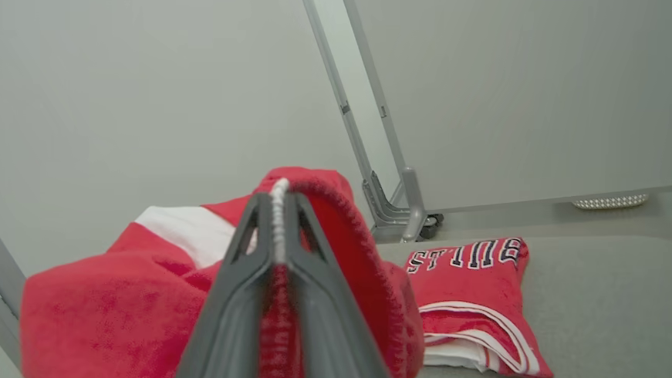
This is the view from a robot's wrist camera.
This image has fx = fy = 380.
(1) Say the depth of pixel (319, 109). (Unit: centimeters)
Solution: 106.3 centimeters
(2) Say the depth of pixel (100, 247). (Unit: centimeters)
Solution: 54.8 centimeters
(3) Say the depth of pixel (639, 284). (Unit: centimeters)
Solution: 43.1 centimeters
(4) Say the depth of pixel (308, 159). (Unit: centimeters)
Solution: 100.7 centimeters
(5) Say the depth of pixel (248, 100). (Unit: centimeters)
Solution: 82.9 centimeters
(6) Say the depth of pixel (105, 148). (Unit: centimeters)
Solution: 55.5 centimeters
